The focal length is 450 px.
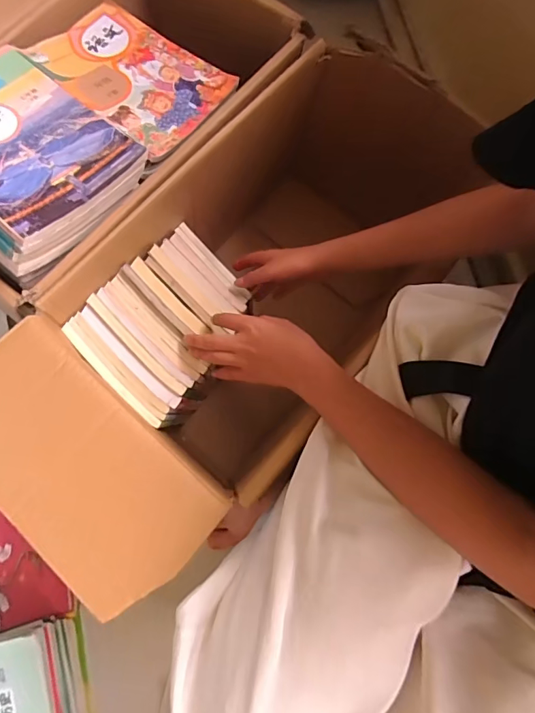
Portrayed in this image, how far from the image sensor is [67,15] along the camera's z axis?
22.71 inches

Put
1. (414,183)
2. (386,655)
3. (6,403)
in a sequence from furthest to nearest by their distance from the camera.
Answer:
(414,183)
(6,403)
(386,655)

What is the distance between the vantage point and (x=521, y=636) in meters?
0.419

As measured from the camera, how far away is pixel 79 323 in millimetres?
525

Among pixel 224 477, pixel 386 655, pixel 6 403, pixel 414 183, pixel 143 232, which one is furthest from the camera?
pixel 414 183

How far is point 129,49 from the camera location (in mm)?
589

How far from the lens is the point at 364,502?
1.310 feet

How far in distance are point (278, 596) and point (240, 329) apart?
9.73 inches

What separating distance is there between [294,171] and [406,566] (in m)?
0.631

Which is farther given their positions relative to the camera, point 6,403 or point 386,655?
point 6,403

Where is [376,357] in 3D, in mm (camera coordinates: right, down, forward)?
(104, -6, 469)

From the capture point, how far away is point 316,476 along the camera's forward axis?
414mm

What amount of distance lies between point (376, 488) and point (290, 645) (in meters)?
0.134

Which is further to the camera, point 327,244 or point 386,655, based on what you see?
point 327,244

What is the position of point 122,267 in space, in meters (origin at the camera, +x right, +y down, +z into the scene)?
(-0.188, -0.118, 0.543)

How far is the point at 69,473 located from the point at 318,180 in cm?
64.4

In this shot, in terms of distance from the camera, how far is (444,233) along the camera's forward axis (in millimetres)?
451

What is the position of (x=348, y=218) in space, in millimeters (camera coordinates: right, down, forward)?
(151, -279, 869)

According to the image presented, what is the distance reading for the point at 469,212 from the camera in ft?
1.410

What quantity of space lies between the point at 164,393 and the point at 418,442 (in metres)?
0.276

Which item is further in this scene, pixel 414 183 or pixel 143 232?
pixel 414 183

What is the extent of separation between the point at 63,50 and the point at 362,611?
0.750 m

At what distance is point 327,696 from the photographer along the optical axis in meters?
0.336
